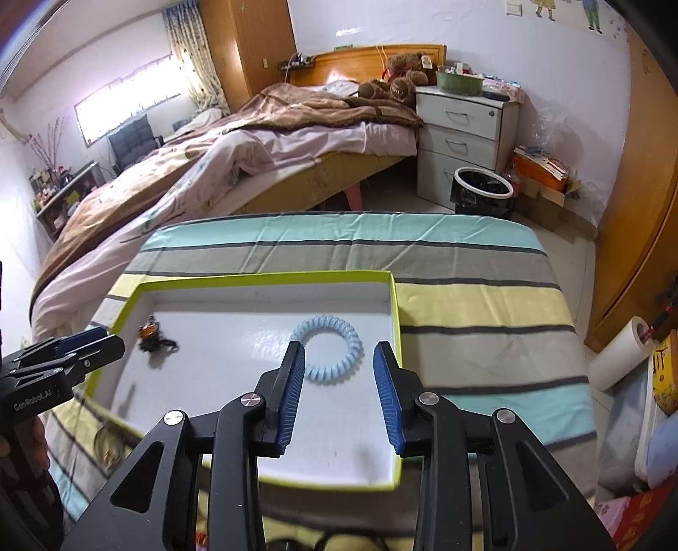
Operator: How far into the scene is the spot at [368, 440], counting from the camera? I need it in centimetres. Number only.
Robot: 14.4
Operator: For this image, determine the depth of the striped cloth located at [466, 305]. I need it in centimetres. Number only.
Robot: 20.2
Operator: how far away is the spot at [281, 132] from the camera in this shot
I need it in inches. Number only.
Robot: 31.4
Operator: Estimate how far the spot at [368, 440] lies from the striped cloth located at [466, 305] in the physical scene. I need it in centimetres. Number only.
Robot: 13.5
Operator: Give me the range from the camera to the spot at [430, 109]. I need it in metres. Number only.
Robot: 0.877
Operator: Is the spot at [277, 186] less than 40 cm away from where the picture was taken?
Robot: no
